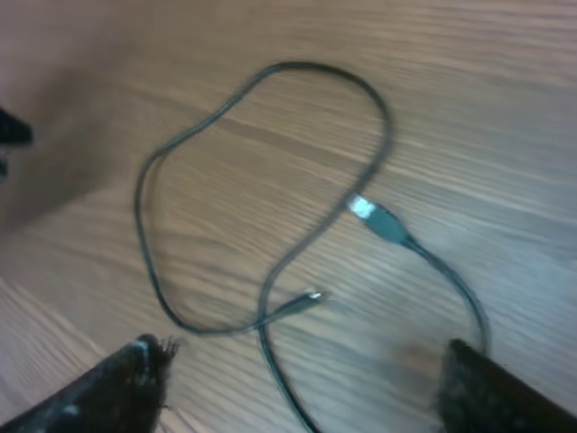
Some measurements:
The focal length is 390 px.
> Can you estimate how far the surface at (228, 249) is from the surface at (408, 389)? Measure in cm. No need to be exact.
Straight line: 15cm.
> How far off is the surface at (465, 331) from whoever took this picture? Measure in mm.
225mm.
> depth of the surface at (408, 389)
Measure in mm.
It's 230mm away.
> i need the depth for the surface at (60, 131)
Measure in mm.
Somewhere near 391mm.
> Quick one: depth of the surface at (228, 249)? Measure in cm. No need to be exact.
The surface at (228, 249) sits about 29cm away.
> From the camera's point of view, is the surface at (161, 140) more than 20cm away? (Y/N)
Y
